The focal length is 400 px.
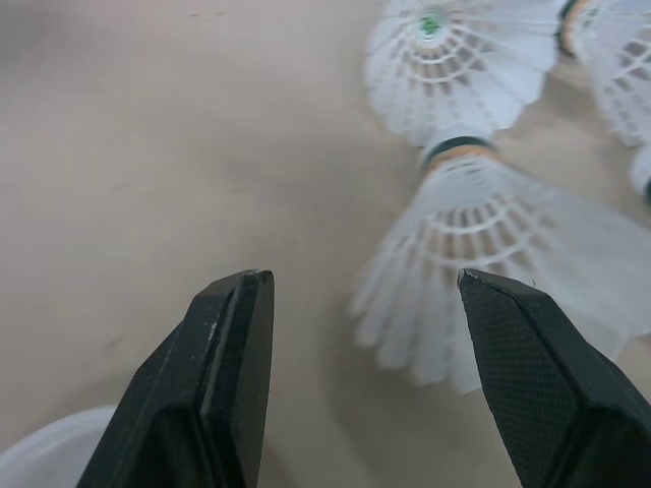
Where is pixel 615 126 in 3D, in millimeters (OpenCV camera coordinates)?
(104, -43, 145)

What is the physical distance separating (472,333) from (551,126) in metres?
0.097

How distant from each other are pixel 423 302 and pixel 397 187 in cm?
4.3

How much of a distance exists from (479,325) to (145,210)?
10.6cm

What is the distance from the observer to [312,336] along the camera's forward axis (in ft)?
0.335

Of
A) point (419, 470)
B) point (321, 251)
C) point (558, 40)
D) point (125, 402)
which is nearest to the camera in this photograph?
point (125, 402)

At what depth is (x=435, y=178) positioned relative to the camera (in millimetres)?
135

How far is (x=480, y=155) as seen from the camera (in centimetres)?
13.5

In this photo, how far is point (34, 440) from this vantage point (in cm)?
9.0

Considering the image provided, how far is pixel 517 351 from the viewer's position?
0.238 feet

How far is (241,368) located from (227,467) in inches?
0.59

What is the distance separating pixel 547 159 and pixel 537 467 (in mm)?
114

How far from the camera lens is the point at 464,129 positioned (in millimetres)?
143

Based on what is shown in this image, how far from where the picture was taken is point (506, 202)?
0.131 m

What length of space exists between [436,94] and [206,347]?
0.436ft

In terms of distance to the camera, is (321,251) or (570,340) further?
(321,251)

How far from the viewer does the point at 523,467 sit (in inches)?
2.76

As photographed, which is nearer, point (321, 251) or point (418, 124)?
point (321, 251)

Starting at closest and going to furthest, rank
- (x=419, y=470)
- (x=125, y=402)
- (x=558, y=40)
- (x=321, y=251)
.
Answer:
(x=125, y=402) < (x=419, y=470) < (x=321, y=251) < (x=558, y=40)

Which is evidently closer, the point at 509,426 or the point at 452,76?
the point at 509,426

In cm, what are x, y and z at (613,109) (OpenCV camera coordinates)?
(10.3, -4.9, 14.3)

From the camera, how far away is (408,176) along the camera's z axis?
14.0 cm

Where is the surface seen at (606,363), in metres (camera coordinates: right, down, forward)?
(0.045, 0.019, 0.064)
